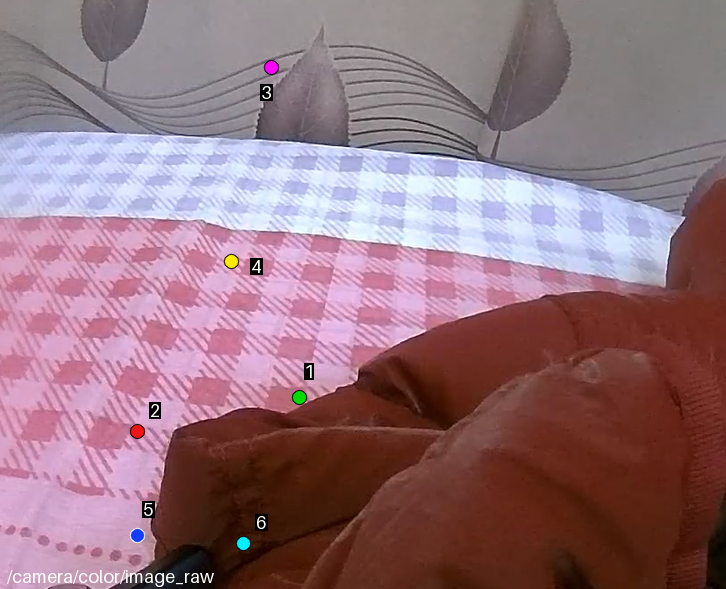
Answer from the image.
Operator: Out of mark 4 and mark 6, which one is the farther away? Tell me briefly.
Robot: The more distant is mark 4.
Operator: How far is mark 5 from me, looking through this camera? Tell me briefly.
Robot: About 15.6 cm from the camera.
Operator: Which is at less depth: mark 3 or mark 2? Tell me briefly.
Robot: Mark 2 is closer to the camera.
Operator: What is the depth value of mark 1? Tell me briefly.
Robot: The depth is 20.6 cm.
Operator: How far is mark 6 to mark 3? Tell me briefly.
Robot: 30.3 cm or so.
